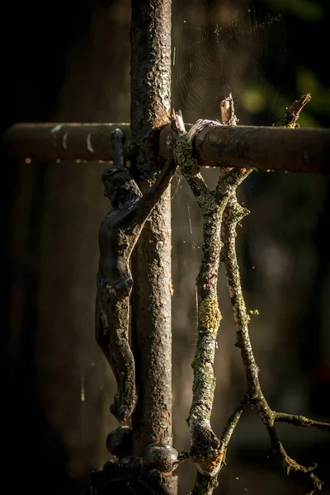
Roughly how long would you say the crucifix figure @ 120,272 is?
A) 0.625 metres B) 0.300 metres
B
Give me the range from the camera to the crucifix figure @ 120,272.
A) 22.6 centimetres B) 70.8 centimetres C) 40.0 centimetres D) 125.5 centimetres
D
